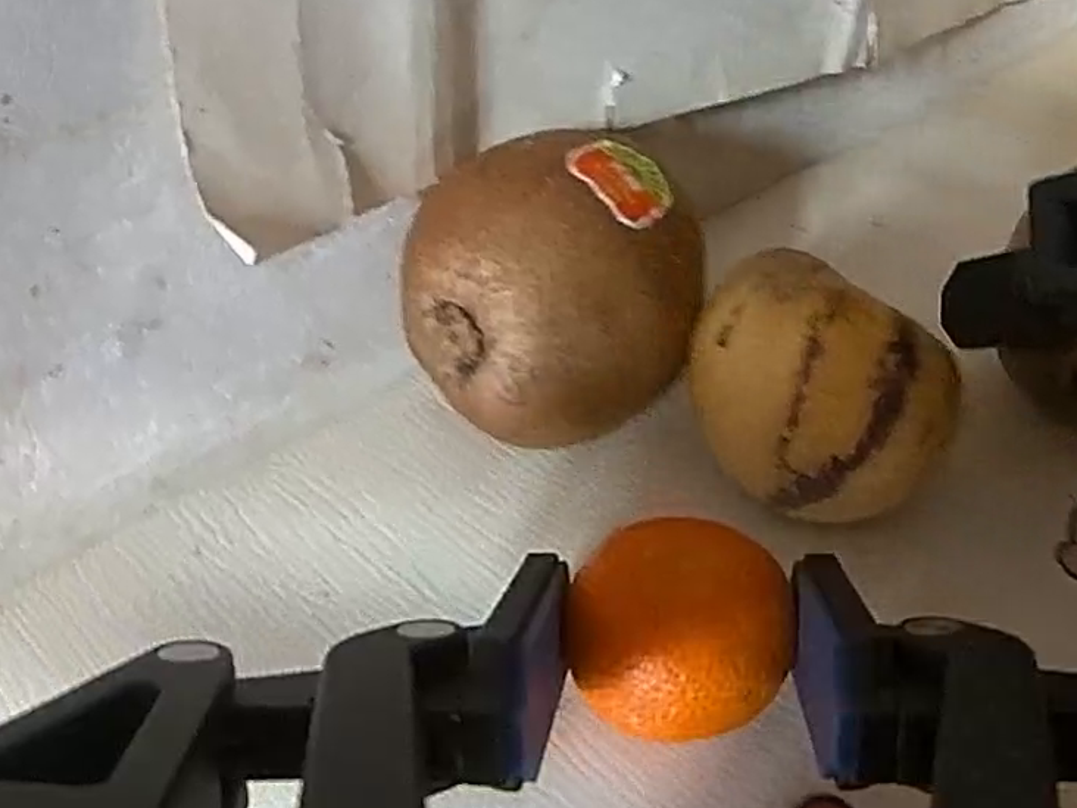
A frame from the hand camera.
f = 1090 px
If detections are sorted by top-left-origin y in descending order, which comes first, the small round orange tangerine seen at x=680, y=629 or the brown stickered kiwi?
the small round orange tangerine

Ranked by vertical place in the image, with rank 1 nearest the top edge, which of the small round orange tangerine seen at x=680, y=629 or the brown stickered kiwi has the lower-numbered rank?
the brown stickered kiwi

